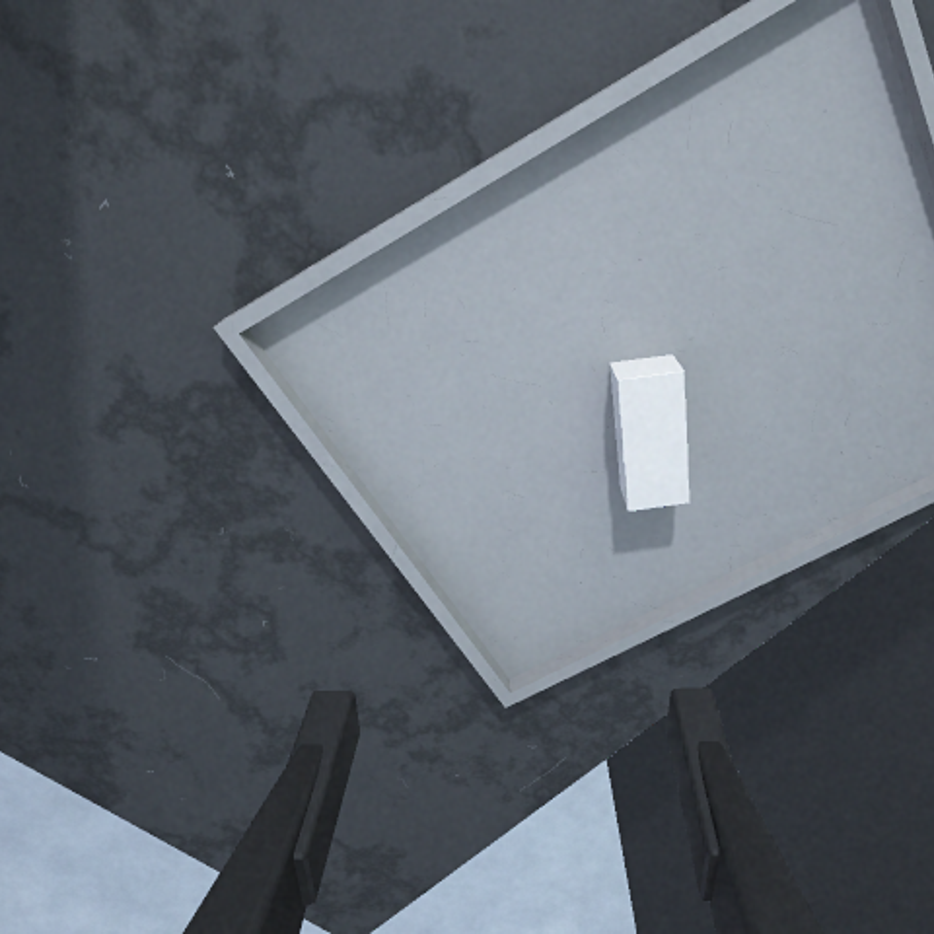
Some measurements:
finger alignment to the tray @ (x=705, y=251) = 0.077 m right, 0.030 m up
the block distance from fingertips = 0.222 m
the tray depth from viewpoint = 0.337 m
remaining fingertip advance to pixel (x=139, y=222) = 0.231 m
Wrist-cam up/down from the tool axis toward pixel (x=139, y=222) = Up
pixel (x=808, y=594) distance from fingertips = 0.322 m
